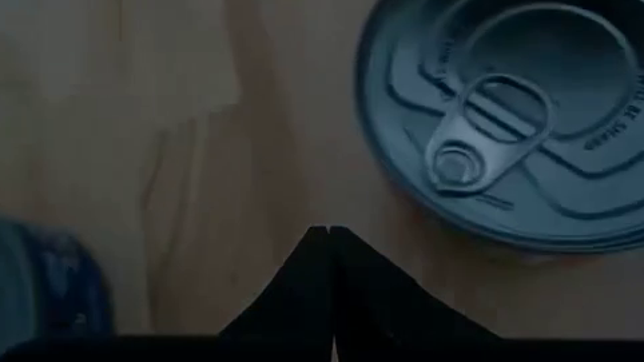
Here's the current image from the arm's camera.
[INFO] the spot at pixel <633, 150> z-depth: 10 cm
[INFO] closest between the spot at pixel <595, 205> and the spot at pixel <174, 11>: the spot at pixel <595, 205>
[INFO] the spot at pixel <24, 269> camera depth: 12 cm
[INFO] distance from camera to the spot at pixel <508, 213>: 10 cm
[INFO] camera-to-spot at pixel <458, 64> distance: 11 cm
